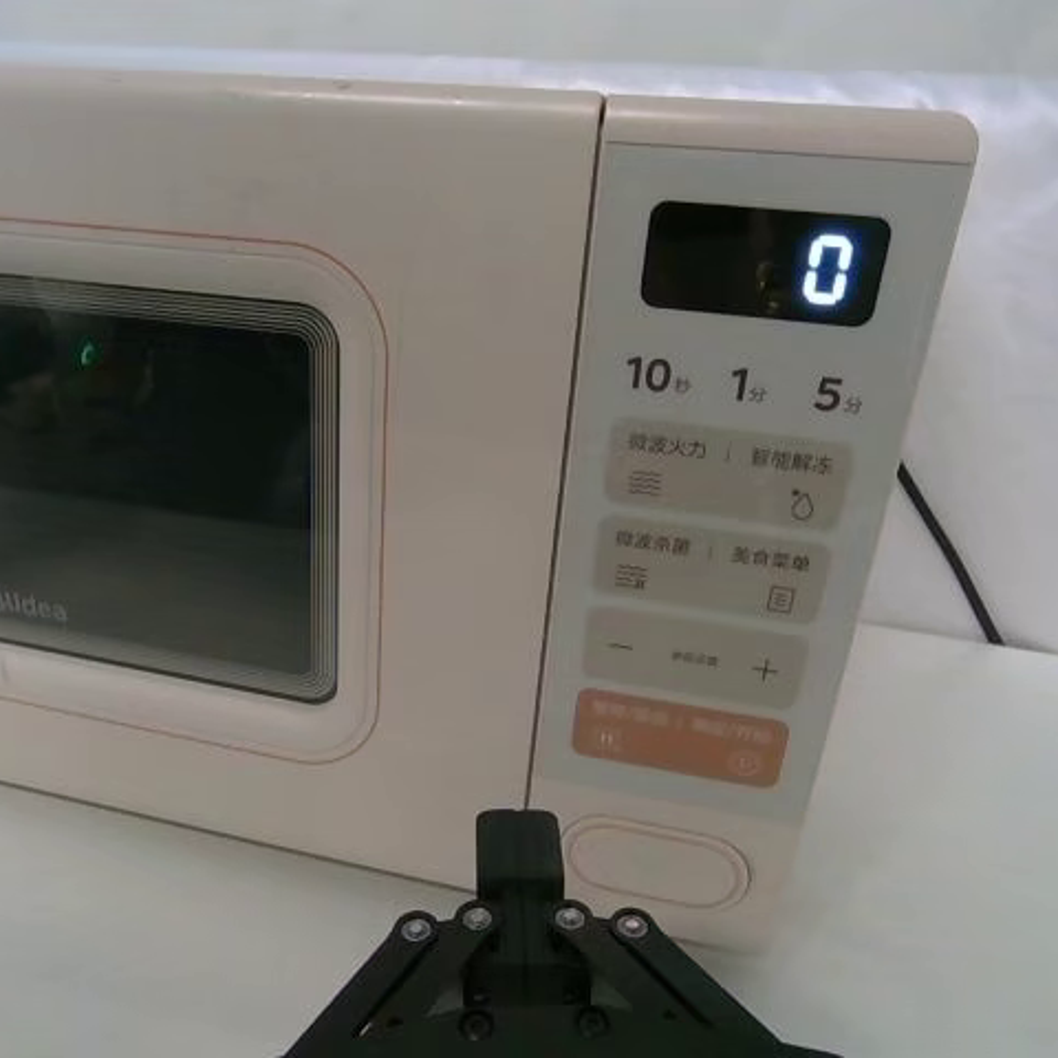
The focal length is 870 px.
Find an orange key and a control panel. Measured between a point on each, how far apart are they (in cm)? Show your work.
Orange key: at (682, 737), depth ≈ 24.8 cm
Control panel: at (728, 552), depth ≈ 22.5 cm
Gap across the image ≈ 5.4 cm
Depth gap = 24.8 - 22.5 = 2.3 cm
Distance = √(gap across the image² + depth gap²) = √(5.4² + 2.3²) = 5.9 cm
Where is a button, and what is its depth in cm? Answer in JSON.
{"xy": [655, 867], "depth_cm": 26.6}
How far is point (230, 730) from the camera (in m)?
0.287
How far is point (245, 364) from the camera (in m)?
0.241
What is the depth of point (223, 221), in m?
0.224
